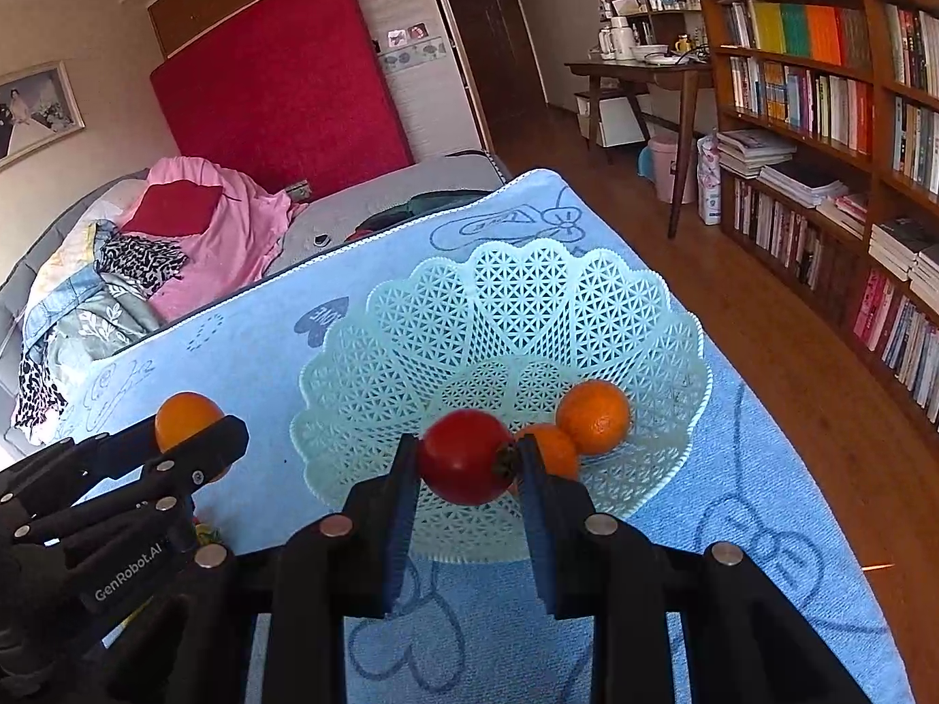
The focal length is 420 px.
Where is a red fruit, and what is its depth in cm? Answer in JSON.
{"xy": [463, 466], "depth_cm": 10.8}
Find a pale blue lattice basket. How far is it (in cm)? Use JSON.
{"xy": [501, 331], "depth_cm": 28.9}
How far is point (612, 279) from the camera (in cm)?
24.9
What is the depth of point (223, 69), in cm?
227.4
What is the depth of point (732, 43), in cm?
103.4
